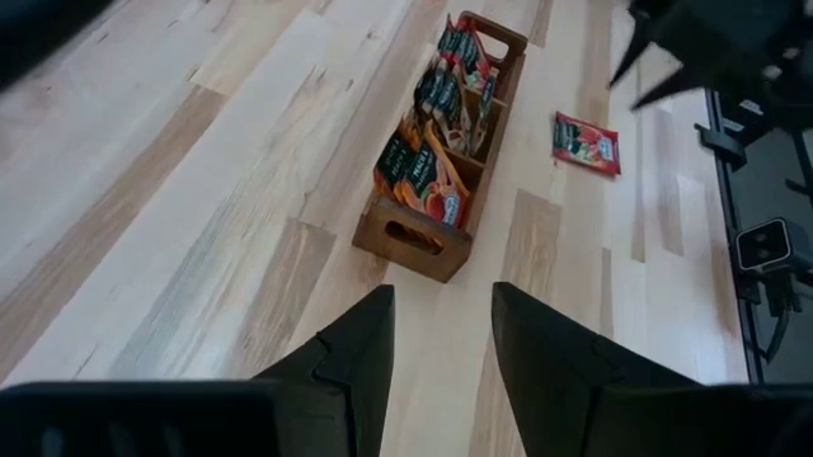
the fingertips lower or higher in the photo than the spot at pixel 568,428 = higher
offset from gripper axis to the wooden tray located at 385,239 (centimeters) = left 3 / down 5
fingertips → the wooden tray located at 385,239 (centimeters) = 18
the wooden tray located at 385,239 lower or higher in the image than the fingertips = higher
